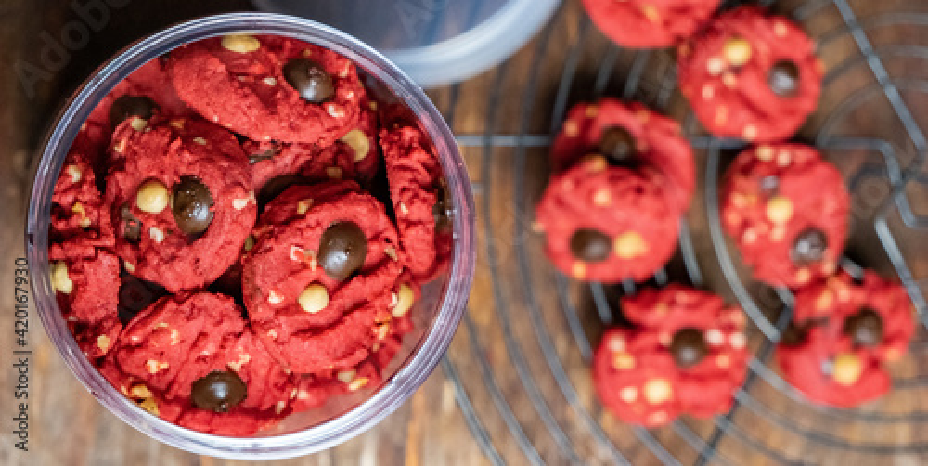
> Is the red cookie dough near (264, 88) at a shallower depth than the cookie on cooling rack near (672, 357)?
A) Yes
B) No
A)
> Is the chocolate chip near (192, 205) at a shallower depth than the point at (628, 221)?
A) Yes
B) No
A)
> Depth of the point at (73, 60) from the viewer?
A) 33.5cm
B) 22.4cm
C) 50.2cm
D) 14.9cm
A)
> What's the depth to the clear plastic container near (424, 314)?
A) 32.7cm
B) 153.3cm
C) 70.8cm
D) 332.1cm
A)
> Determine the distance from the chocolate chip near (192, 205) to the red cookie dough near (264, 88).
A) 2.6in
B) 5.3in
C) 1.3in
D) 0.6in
C)
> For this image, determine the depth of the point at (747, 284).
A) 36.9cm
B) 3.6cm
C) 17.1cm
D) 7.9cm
A)
